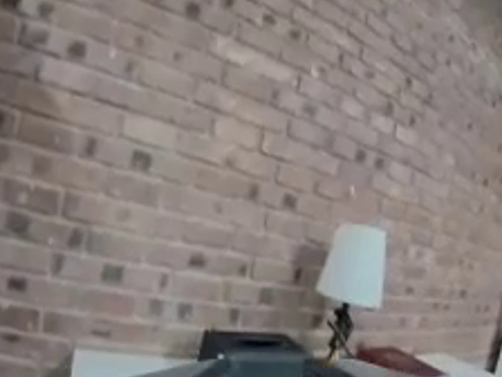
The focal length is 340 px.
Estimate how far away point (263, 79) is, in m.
0.781
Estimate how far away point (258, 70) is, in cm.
77.5
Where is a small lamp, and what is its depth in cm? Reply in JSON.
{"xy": [355, 274], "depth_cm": 72.5}
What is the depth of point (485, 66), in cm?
129.0
